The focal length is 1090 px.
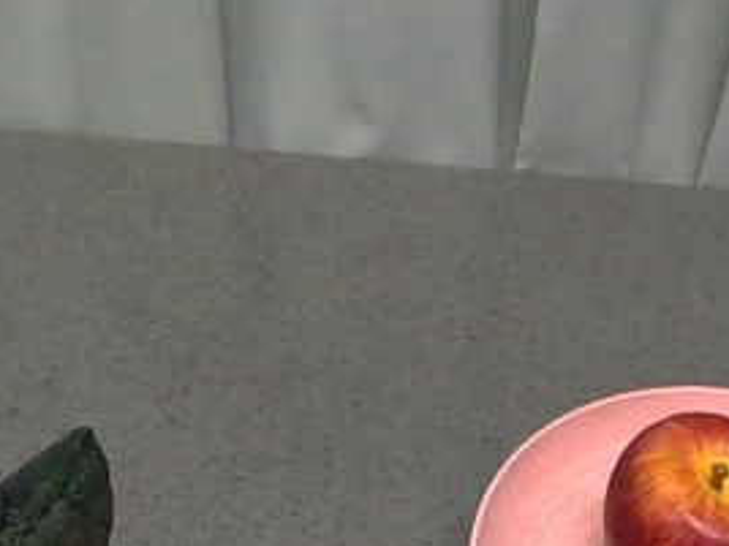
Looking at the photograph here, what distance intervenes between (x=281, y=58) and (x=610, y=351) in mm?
315

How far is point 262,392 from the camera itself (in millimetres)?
550

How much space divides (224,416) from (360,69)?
29.7 centimetres

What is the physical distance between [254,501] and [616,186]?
0.365m

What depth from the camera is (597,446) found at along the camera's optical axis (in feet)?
1.586

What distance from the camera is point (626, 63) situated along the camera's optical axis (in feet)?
2.275

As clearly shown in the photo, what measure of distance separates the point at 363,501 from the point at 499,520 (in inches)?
2.76

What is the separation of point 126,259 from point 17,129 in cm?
20.5

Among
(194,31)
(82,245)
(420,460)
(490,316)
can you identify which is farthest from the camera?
(194,31)

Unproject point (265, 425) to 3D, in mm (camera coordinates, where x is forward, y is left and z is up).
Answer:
(531, 47, -74)

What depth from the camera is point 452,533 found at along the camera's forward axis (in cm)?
46.9

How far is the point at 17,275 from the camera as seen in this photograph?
25.21 inches

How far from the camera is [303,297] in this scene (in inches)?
24.50

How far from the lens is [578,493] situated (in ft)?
1.530

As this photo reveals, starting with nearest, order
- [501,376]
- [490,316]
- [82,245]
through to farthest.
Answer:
[501,376] < [490,316] < [82,245]

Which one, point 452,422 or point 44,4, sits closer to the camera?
point 452,422

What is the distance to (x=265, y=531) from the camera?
47.2cm

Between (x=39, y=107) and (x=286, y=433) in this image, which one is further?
(x=39, y=107)

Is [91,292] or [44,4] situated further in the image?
[44,4]

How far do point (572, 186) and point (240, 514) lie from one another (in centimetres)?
35.8

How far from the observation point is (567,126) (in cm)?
72.4

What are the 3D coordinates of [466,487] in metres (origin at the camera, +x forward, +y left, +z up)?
(0.493, -0.047, -0.098)

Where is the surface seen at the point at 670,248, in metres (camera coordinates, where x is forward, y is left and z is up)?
(0.665, -0.191, 0.015)
